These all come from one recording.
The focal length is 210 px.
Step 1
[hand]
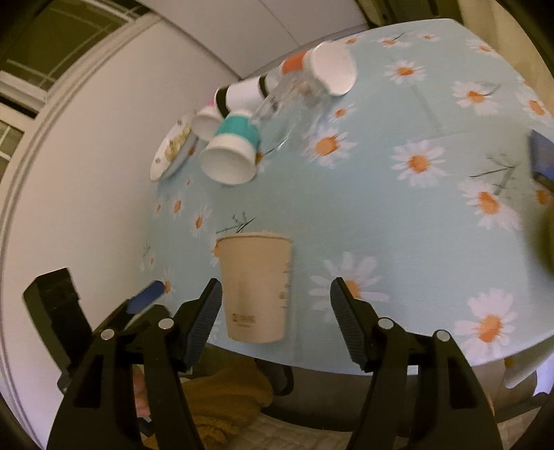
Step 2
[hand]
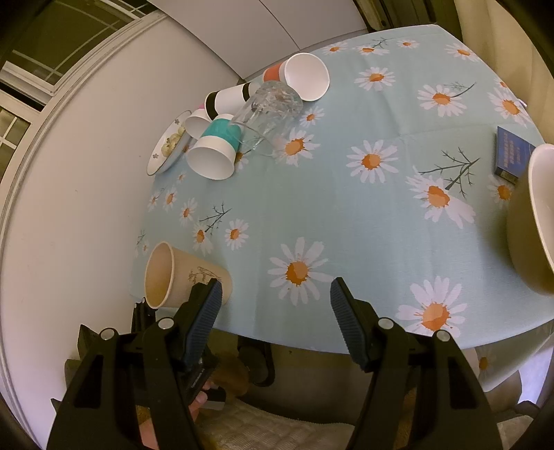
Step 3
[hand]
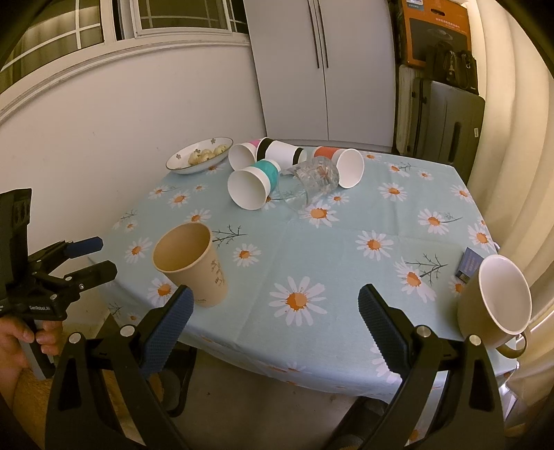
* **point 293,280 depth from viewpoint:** 25.1 cm
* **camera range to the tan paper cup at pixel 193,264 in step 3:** 17.8 cm
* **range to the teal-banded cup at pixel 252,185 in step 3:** 33.9 cm
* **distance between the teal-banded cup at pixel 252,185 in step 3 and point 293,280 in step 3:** 17.0 cm
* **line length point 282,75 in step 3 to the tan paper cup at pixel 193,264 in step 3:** 155.1 cm
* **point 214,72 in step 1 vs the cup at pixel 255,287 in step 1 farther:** Point 214,72 in step 1
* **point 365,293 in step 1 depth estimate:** 15.4 cm
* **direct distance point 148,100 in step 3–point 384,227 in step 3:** 92.7 cm
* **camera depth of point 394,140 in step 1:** 17.0 cm
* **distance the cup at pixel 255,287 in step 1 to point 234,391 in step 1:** 38.0 cm
